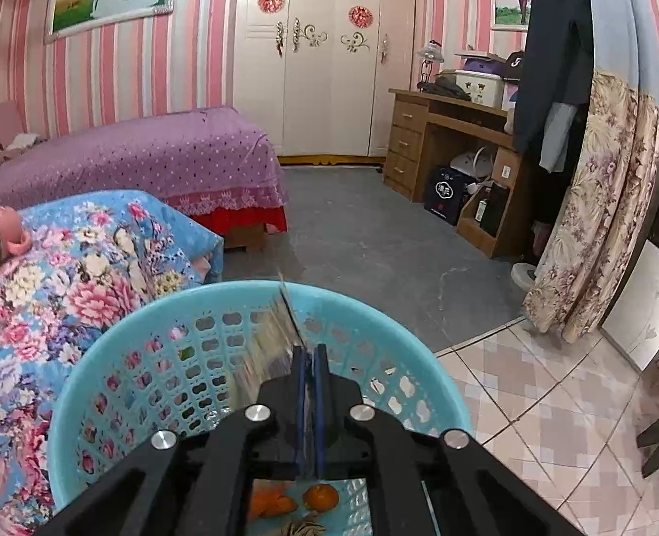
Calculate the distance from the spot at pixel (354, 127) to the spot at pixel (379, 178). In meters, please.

0.53

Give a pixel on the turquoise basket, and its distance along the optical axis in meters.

(256, 295), 0.24 m

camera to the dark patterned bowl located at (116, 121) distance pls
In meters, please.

Not found.

